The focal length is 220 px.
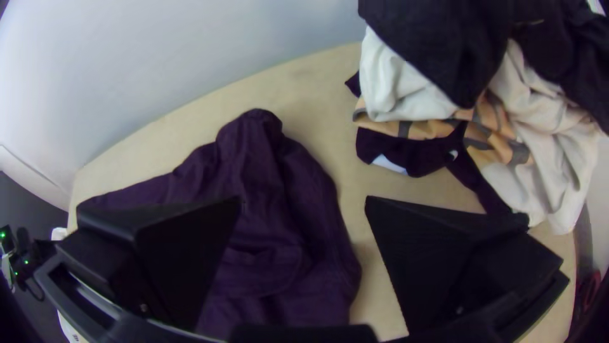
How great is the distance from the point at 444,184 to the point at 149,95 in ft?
1.750

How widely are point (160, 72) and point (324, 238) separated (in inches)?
16.05

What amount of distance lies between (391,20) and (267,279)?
0.734 ft

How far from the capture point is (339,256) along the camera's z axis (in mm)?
174

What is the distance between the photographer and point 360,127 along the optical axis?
0.733 ft

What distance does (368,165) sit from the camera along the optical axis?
0.742 feet

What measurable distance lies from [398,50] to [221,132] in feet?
0.664

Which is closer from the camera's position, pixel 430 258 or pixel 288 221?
pixel 430 258

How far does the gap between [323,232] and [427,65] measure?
169mm

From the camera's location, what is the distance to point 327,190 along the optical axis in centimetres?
21.6

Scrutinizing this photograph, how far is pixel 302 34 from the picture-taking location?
358mm

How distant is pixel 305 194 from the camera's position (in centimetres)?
21.6

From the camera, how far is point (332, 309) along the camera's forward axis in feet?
0.489

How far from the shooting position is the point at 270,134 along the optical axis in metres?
0.230

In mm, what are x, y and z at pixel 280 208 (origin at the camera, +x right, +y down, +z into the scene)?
(-23, 60, 201)

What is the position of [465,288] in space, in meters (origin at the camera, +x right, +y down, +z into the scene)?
(0.044, 0.039, 0.037)

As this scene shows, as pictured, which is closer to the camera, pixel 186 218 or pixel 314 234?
pixel 186 218

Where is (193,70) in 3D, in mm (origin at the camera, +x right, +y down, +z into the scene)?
(-215, -144, 362)

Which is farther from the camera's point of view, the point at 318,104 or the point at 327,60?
the point at 327,60

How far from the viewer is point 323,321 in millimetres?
147

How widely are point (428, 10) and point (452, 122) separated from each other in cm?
11.2

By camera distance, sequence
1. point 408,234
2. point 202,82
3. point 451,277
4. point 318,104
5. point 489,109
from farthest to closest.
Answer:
point 202,82 → point 318,104 → point 489,109 → point 408,234 → point 451,277

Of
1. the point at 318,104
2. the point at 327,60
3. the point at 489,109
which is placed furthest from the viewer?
the point at 327,60
